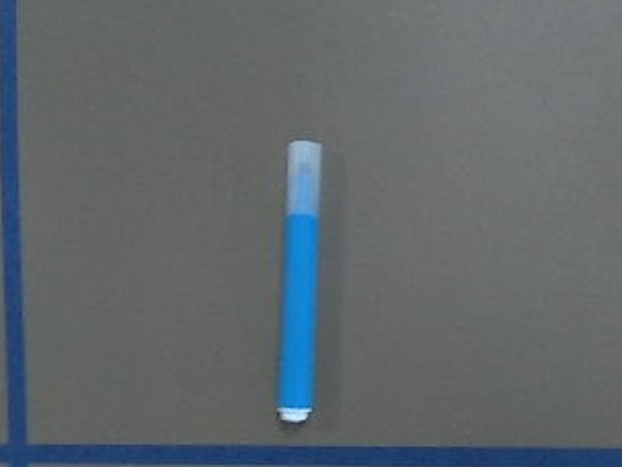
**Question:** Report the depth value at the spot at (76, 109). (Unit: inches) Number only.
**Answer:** 18.5

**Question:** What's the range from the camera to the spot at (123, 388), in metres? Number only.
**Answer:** 0.454

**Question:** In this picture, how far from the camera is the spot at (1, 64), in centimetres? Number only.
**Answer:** 47.5

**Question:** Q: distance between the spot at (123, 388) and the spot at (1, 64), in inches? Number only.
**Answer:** 6.8

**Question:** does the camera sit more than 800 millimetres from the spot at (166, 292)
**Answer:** no

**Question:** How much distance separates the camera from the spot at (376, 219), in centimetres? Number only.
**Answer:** 44.8

